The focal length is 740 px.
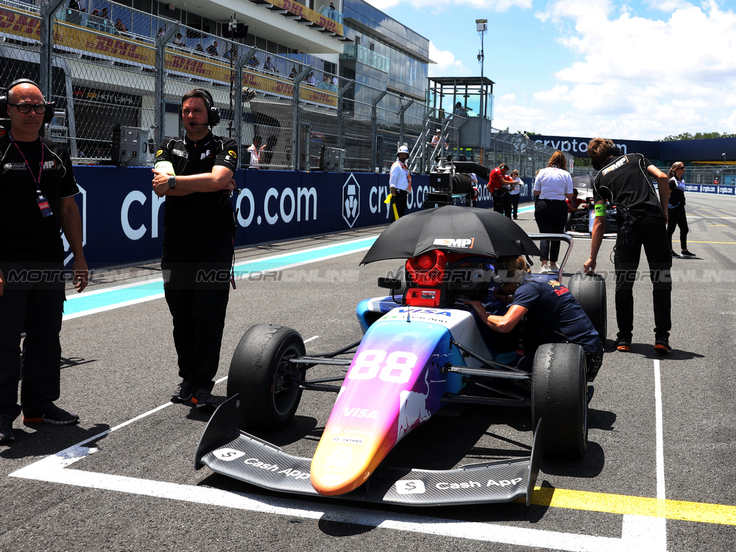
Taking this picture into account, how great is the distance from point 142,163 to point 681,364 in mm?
7586

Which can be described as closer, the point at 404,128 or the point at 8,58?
the point at 8,58

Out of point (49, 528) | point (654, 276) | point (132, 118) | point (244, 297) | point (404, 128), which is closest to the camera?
point (49, 528)

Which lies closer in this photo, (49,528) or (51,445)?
(49,528)

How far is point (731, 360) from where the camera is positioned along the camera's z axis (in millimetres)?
5901

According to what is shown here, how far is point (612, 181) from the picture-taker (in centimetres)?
637

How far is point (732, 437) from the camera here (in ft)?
13.5

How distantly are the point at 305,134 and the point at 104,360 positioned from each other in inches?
402

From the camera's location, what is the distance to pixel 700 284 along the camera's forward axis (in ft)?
33.6

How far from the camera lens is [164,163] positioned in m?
4.28

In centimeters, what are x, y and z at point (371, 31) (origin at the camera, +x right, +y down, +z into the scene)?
(24, -1843, 5559)

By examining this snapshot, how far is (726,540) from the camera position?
2933 millimetres

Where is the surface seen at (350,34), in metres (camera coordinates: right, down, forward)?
(-1.21, -16.71, 51.07)

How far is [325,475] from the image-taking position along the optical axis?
3015 millimetres

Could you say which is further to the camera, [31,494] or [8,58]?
[8,58]

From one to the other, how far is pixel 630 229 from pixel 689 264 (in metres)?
7.10

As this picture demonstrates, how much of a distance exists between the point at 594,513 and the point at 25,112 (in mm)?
3458

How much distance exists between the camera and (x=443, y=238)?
15.0ft

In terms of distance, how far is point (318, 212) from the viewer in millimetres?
16006

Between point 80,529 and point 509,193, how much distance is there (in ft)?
52.8

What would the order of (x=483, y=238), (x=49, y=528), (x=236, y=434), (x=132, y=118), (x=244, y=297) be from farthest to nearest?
(x=132, y=118) > (x=244, y=297) > (x=483, y=238) > (x=236, y=434) > (x=49, y=528)

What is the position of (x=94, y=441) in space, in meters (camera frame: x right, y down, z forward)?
(-1.47, 0.89, 3.96)

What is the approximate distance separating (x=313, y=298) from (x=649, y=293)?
4217 mm
